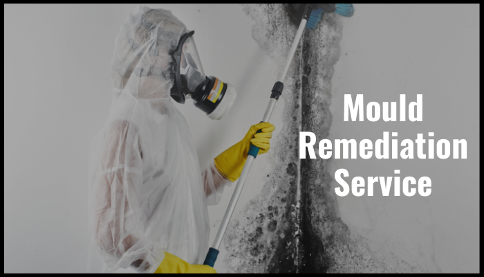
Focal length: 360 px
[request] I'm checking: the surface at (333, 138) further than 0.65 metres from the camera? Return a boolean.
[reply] True
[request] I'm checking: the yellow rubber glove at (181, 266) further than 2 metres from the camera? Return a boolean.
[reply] False
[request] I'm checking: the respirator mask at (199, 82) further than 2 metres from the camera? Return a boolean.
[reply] False
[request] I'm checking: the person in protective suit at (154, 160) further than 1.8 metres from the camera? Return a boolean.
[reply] False
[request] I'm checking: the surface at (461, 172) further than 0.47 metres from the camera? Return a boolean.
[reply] True
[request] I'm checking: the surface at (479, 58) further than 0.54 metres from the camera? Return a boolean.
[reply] True
